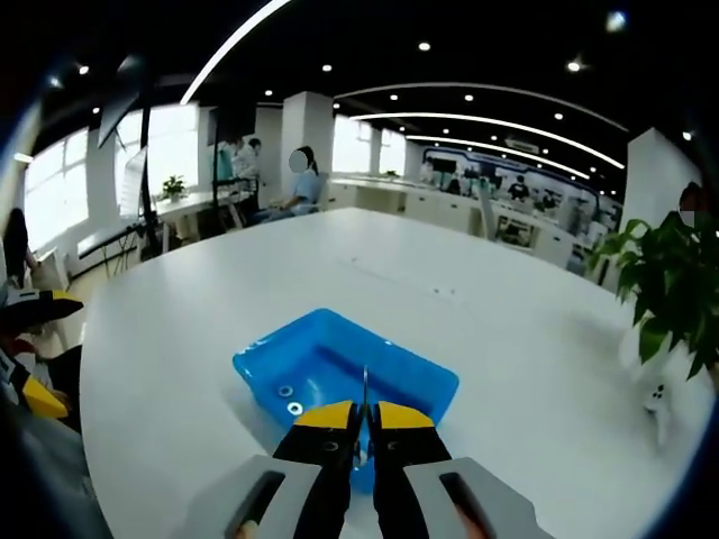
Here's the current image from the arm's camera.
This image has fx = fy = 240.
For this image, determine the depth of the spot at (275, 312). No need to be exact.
0.34 meters.
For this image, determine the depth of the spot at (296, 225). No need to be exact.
0.81 meters.
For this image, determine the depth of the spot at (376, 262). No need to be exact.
0.54 meters.
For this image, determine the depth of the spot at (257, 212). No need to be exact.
2.14 meters.
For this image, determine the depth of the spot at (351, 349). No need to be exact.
0.25 meters.
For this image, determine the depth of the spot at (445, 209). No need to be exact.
2.42 meters.
